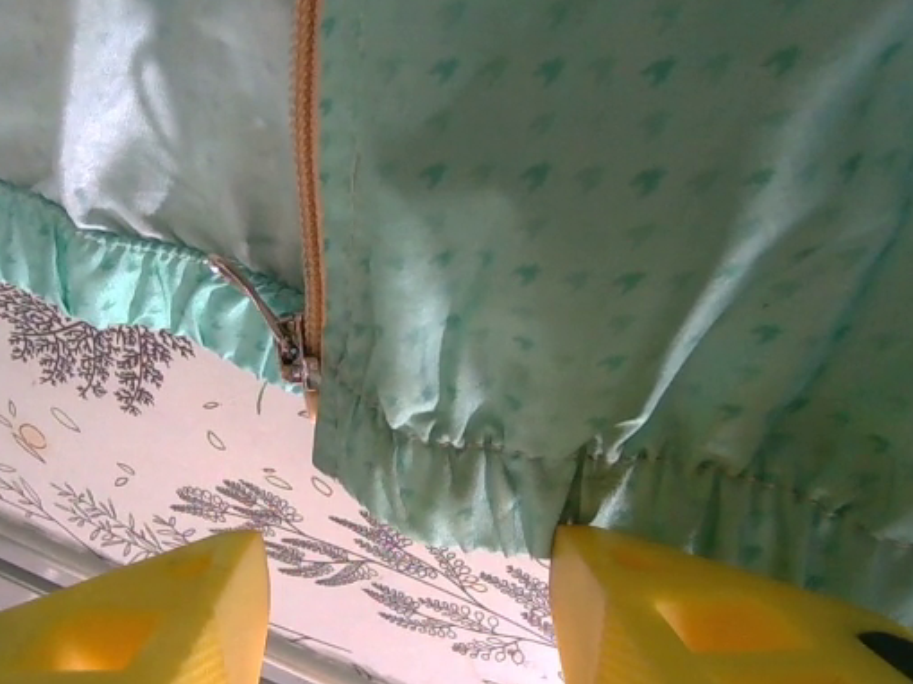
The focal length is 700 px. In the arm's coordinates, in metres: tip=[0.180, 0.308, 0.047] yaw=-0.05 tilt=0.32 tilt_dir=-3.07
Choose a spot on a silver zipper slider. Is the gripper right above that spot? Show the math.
Silver zipper slider: pixel (298, 368)
Spot straight below the gripper: (413, 554)
Gap right in the picture ≈ -0.028 m
Gap up in the picture ≈ 0.010 m
Picture right, in the arm's axes = (cos(yaw), sin(yaw)) = (cos(-0.05), sin(-0.05)) = (0.999, -0.050)
Picture up, in the arm's axes = (-sin(yaw), cos(yaw)) = (0.050, 0.999)
Move = gap right × picture right + gap up × picture up = -0.028 × (0.999, -0.050) + 0.010 × (0.050, 0.999) = (-0.027, 0.011) m
Goal = tip + move = (0.180, 0.308) + (-0.027, 0.011) = (0.153, 0.319) m
Distance to move = √((-0.027)² + 0.011²) = 0.029 m
Lined up (within 0.02 m)? 0.029 ≥ 0.02, so no
